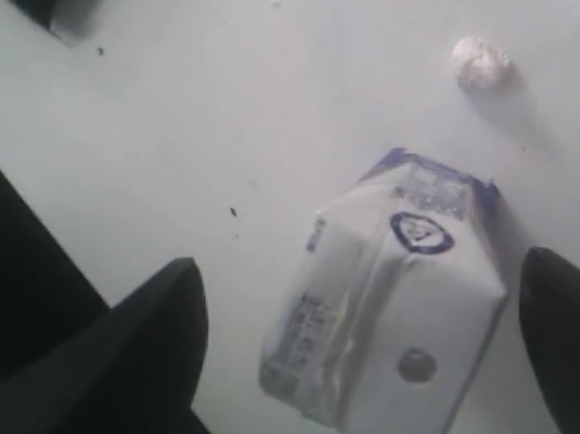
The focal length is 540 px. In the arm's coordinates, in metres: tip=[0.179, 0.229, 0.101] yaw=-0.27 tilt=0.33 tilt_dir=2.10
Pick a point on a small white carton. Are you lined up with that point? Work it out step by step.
Small white carton: at (379, 307)
Where the gripper would land: (350, 305)
Error right in the picture ≈ 0.010 m
Error up in the picture ≈ 0.007 m
Picture right, in the arm's axes = (cos(yaw), sin(yaw)) = (cos(-0.27), sin(-0.27)) = (0.964, -0.267)
Picture up, in the arm's axes = (-sin(yaw), cos(yaw)) = (0.267, 0.964)
Move = error right × picture right + error up × picture up = 0.010 × (0.964, -0.267) + 0.007 × (0.267, 0.964) = (0.012, 0.004) m
Target = tip + move = (0.179, 0.229) + (0.012, 0.004) = (0.191, 0.233) m
Distance to move = √(0.012² + 0.004²) = 0.013 m
Lined up (within 0.02 m)? 0.013 < 0.02, so yes
